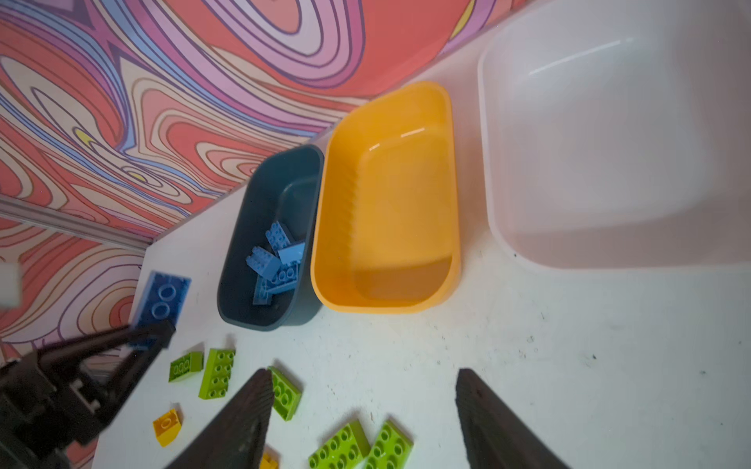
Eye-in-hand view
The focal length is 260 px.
Which way must the lime green lego at pixel column 220, row 360 move to reach the yellow container at pixel column 387, row 262, left or right?
=> Right
Would a person carrying the white container at pixel column 616, row 83 over to the yellow container at pixel column 387, row 262 have to move it toward the right or the left side of the photo?
=> Left
If the goal is alignment with the blue lego at pixel column 262, row 261, is the correct sideways move for the gripper right or left?
=> Left
The white container at pixel column 616, row 83 stays put; to reach it, must the lime green lego at pixel column 220, row 360 move farther from the camera or closer to it?
=> Closer
